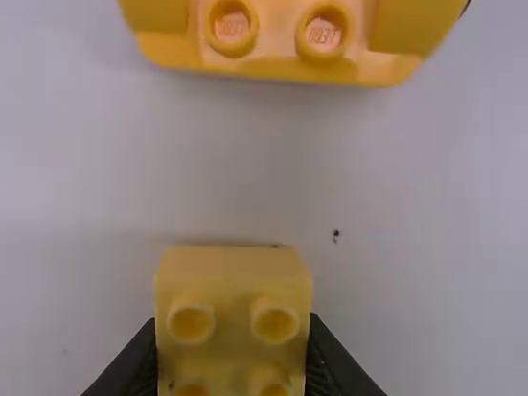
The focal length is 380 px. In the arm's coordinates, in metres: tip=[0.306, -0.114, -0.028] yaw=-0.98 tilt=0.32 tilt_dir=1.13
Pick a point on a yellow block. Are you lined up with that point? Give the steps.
Yellow block: pixel (231, 275)
Going straight down, the gripper lands at: (231, 336)
Offset right in the image ≈ 0.003 m
Offset up in the image ≈ 0.024 m
Image right, in the arm's axes = (cos(yaw), sin(yaw)) = (cos(-0.98), sin(-0.98)) = (0.557, -0.830)
Image up, in the arm's axes = (-sin(yaw), cos(yaw)) = (0.830, 0.557)
Move = offset right * image right + offset up * image up = 0.003 * (0.557, -0.830) + 0.024 * (0.830, 0.557) = (0.022, 0.011) m
New position = tip + move = (0.306, -0.114) + (0.022, 0.011) = (0.328, -0.103) m
Length of the move = sqrt(0.022^2 + 0.011^2) = 0.025 m
Lined up (within 0.02 m)? 0.025 >= 0.02, so no
